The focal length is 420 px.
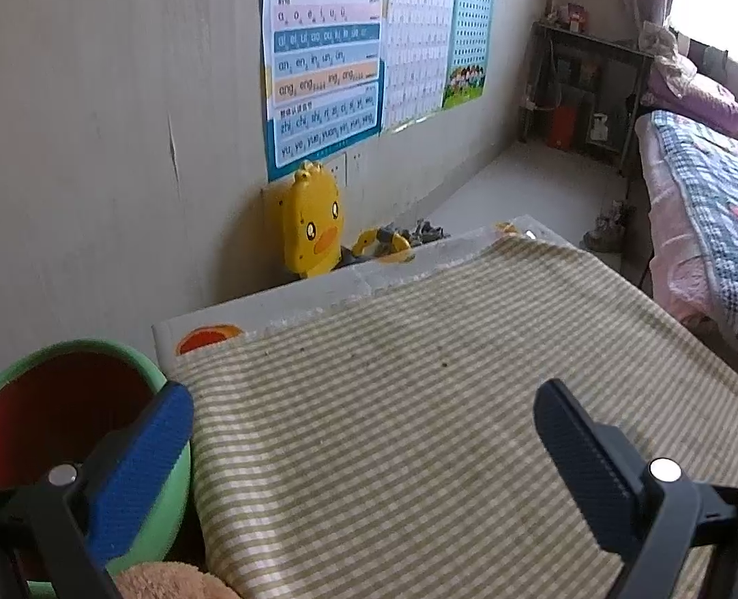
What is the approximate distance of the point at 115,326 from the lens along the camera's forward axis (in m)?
0.584

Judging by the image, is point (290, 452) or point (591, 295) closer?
point (290, 452)

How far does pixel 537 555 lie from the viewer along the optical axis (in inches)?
9.48

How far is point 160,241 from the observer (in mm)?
604

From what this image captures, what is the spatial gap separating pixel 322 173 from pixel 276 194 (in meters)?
0.100

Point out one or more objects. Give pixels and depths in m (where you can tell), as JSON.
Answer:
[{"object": "yellow duck toy", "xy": [310, 219], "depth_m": 0.784}, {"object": "green bin", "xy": [163, 509]}, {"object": "green-and-white striped cloth", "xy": [436, 417], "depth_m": 0.334}]

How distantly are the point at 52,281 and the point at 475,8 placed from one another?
145.0 centimetres

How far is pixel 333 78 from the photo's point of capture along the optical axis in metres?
0.782

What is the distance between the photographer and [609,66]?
193.1cm

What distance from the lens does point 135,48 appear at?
414mm

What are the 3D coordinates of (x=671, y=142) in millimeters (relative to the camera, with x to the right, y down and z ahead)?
(1042, -514, 1090)

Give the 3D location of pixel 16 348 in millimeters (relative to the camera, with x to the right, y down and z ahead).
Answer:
(-491, 81, 433)

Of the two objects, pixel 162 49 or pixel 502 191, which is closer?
pixel 162 49

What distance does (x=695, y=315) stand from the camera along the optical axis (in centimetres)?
43.9

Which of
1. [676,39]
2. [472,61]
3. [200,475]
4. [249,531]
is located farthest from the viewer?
[676,39]

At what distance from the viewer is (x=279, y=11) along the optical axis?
581 mm

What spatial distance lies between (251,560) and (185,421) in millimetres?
171

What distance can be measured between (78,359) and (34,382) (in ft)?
0.205
